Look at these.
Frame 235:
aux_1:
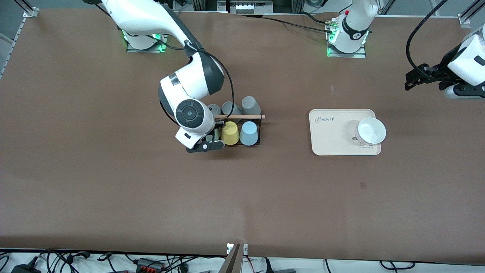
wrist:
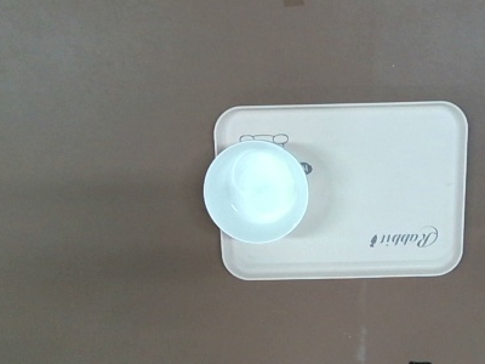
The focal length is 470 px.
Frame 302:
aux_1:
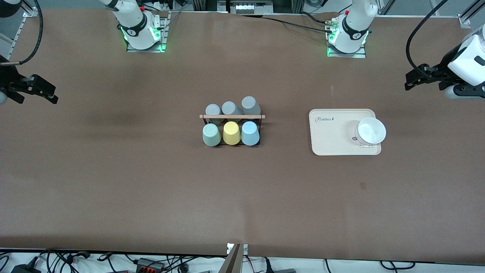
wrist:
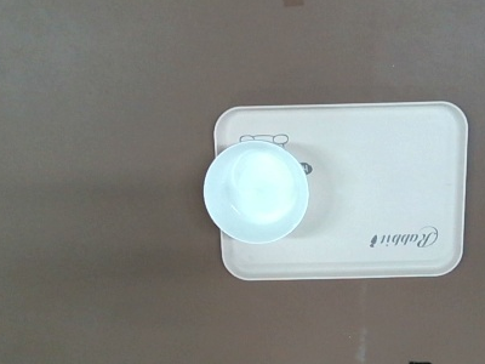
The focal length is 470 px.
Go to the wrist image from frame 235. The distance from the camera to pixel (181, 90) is 58.4 centimeters.
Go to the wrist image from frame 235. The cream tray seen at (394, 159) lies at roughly 56.2 centimeters from the camera.
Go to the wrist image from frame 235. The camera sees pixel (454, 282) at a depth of 58.0 centimeters.
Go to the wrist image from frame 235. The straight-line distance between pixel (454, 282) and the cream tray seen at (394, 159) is 18.3 centimeters.
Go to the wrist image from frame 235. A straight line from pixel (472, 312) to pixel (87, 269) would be 51.1 centimeters long.
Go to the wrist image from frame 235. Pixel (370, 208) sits 57.7 centimeters from the camera.
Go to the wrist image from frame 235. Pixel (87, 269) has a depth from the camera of 64.3 centimeters.
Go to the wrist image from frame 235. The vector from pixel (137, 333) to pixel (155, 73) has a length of 34.5 centimeters.
